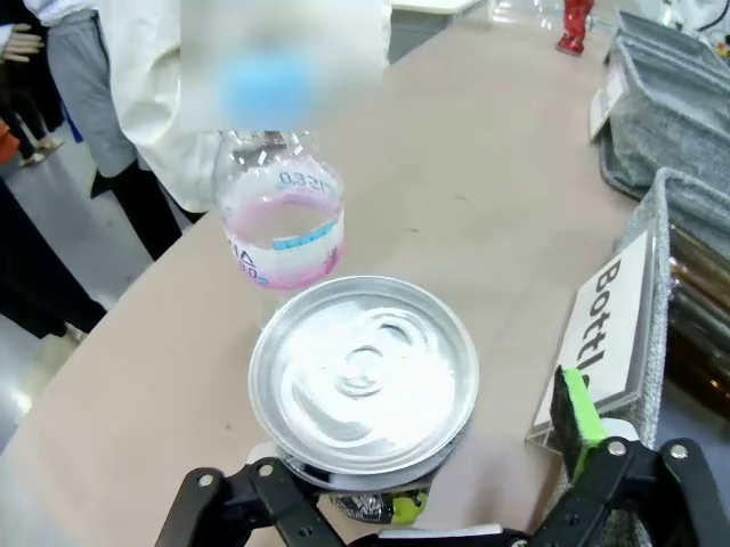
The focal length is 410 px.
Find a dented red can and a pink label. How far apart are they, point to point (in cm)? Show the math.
Dented red can: pixel (575, 25), depth ≈ 56.5 cm
Pink label: pixel (282, 215), depth ≈ 15.8 cm
Offset in the image plane ≈ 58.4 cm
Depth offset = 56.5 − 15.8 = 40.7 cm
Straight-line distance = √(offset in the image plane² + depth offset²) = √(58.4² + 40.7²) = 71.2 cm
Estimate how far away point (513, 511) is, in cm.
18.0
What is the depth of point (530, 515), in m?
0.18
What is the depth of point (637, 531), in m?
0.09
